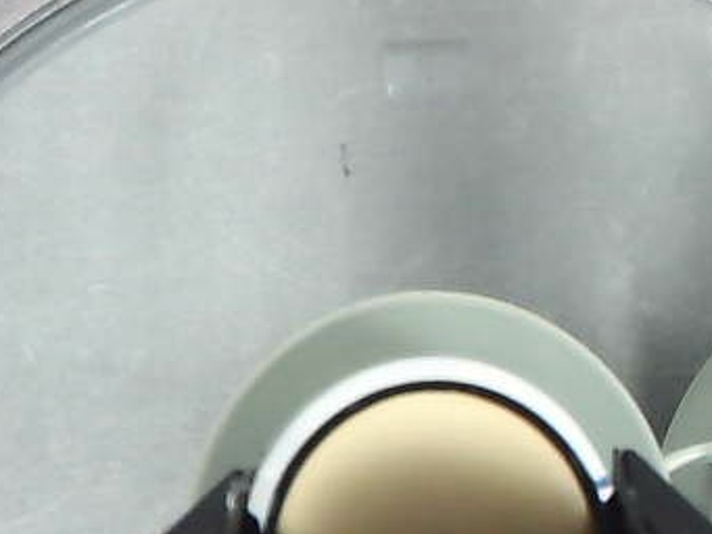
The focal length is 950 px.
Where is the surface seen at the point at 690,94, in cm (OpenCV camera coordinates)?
(15.1, -7.8, 41.8)

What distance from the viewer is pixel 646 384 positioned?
0.39 metres

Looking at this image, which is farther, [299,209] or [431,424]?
[299,209]

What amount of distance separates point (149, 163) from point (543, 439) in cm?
35.3

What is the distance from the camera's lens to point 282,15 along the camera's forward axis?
444 millimetres

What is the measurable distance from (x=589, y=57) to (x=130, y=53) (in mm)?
210

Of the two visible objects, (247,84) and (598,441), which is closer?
(598,441)

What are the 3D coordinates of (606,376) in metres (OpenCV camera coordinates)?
(0.032, 0.014, 0.120)

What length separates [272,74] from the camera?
1.434 ft

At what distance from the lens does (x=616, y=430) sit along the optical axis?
0.12 meters

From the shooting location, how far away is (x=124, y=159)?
0.43 metres

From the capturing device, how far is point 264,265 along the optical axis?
0.42 metres

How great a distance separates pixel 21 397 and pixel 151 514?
7.4 cm

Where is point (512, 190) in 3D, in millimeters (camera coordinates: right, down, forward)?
(69, -34, 415)

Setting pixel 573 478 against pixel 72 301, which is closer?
pixel 573 478

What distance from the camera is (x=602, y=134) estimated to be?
0.42 metres

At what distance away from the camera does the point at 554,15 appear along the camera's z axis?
43.2cm

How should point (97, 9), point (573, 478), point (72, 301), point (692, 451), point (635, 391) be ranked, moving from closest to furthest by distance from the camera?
1. point (573, 478)
2. point (97, 9)
3. point (692, 451)
4. point (635, 391)
5. point (72, 301)

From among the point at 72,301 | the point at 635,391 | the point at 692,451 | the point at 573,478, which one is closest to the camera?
the point at 573,478

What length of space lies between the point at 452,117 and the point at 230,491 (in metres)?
0.34

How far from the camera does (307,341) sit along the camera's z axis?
0.396ft

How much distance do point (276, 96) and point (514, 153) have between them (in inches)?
4.36
